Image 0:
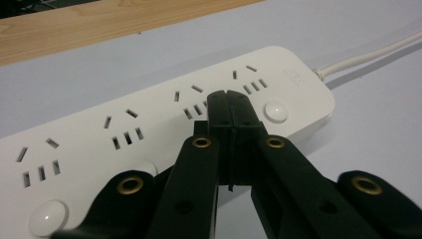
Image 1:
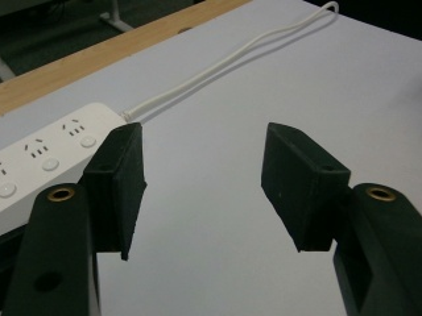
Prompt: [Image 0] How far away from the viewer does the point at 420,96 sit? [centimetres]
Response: 19.5 centimetres

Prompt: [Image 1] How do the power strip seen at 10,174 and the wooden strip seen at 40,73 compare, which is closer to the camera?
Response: the power strip

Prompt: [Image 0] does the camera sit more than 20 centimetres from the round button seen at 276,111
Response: nope

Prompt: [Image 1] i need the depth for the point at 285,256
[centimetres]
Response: 25.7 centimetres

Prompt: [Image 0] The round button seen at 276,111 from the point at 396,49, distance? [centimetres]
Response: 17.3 centimetres

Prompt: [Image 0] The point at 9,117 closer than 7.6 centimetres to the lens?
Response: nope

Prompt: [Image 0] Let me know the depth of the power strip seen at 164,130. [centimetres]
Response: 12.0 centimetres

